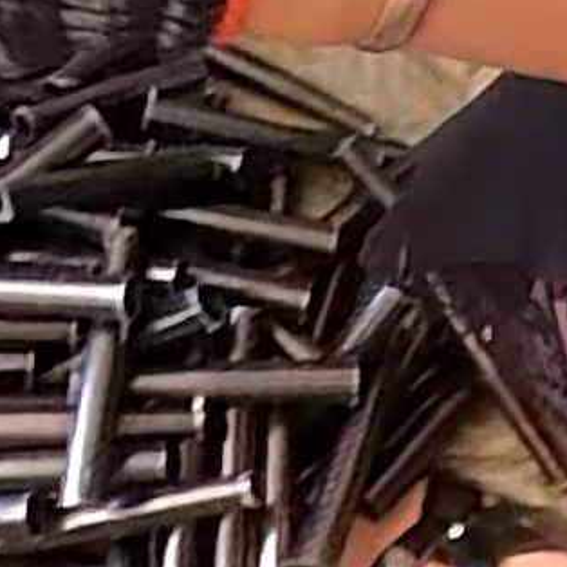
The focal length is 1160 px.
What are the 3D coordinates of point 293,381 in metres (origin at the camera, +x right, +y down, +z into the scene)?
(0.005, 0.052, 0.616)

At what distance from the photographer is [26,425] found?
2.002 feet

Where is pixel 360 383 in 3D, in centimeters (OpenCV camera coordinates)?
(4.0, 5.3, 61.8)

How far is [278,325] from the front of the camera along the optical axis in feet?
2.218

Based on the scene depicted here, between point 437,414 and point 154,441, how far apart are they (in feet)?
0.530

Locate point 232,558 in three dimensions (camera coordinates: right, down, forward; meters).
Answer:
(-0.027, 0.144, 0.612)

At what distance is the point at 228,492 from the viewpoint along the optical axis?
59.0cm

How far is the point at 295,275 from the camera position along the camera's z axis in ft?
2.172

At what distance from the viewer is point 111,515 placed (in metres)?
0.602

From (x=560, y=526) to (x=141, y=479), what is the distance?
238 millimetres

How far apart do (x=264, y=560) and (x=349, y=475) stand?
0.063 m

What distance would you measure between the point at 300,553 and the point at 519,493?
0.144 meters

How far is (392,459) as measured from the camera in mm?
644

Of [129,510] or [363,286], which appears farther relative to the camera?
[363,286]

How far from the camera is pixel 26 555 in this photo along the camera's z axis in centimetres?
63.2

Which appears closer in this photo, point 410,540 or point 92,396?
point 92,396

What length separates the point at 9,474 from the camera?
610mm

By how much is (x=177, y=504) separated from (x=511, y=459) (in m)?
0.205

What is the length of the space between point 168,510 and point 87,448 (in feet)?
0.180

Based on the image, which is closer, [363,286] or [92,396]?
[92,396]

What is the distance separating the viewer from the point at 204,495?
59.1 centimetres
